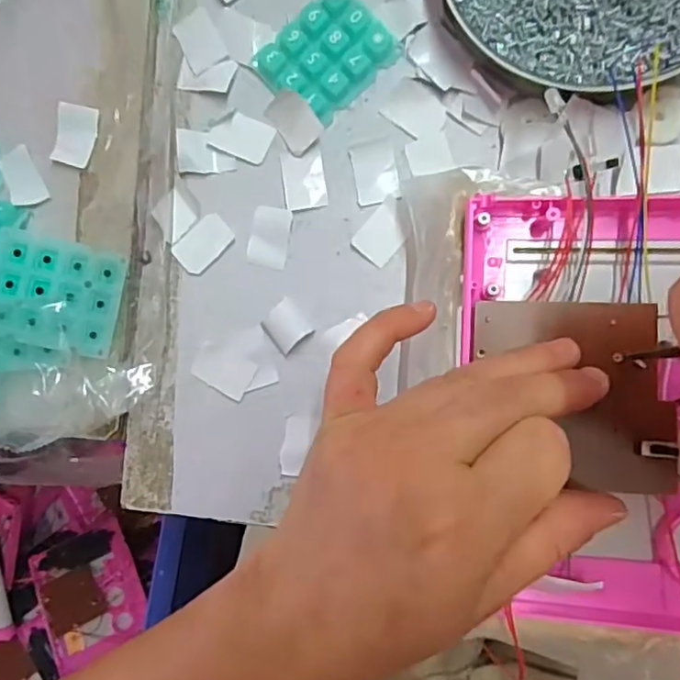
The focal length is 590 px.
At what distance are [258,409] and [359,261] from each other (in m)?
0.087

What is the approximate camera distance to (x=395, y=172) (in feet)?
0.938

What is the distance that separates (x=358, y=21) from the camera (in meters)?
0.282

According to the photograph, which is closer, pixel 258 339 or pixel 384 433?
pixel 384 433

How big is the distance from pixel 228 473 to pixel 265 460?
0.75 inches

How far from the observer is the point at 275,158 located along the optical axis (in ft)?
0.949

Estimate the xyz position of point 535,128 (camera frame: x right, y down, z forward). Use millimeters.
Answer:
(86, -94, 273)

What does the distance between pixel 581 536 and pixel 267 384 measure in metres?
0.149

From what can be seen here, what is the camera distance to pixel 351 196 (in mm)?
287

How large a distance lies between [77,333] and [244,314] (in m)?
0.079

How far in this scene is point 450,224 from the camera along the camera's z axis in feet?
0.814

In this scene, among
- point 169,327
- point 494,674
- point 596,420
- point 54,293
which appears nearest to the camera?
point 596,420

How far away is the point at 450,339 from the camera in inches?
9.64

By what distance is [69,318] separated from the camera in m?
0.266

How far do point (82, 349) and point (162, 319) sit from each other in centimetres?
4.2

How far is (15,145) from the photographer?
0.953 feet

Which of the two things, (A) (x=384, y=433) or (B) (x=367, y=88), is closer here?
(A) (x=384, y=433)

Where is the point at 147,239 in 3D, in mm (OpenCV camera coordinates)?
(-97, -51, 289)

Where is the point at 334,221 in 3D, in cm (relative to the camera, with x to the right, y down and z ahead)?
(-0.4, -5.7, 28.8)

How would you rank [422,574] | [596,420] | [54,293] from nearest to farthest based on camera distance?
[422,574] < [596,420] < [54,293]

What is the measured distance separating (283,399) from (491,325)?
0.104 m

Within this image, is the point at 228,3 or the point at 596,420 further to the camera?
the point at 228,3

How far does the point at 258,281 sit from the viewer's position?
286 mm
